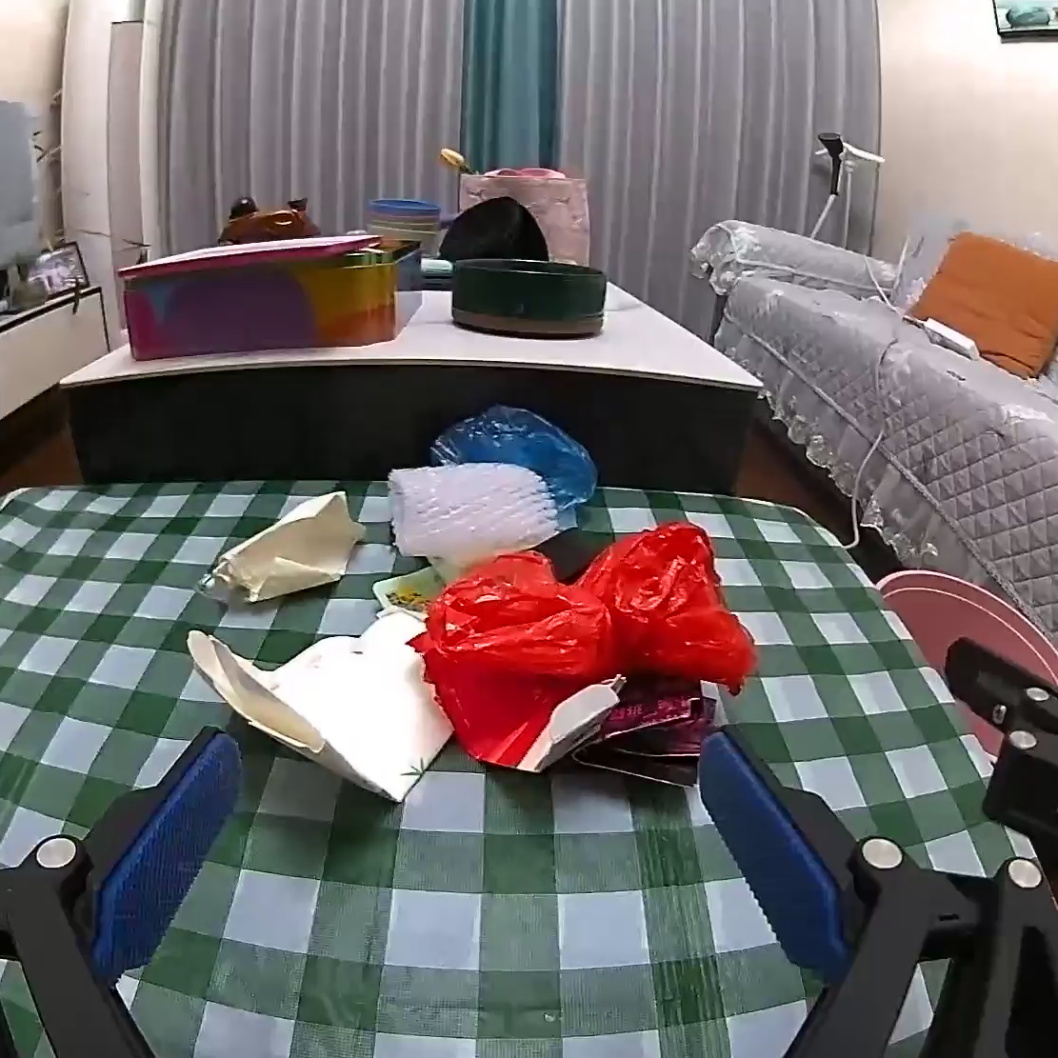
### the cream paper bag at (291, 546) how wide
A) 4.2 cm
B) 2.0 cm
A)

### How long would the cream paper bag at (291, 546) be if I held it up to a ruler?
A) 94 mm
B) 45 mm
A)

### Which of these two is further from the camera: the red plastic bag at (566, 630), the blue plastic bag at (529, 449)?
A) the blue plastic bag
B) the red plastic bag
A)

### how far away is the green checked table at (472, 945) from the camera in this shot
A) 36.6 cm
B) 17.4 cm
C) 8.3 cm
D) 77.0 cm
B)

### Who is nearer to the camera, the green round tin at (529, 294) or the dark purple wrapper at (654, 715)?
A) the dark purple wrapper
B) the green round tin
A)

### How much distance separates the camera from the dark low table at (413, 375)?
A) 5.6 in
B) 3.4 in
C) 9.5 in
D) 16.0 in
D)

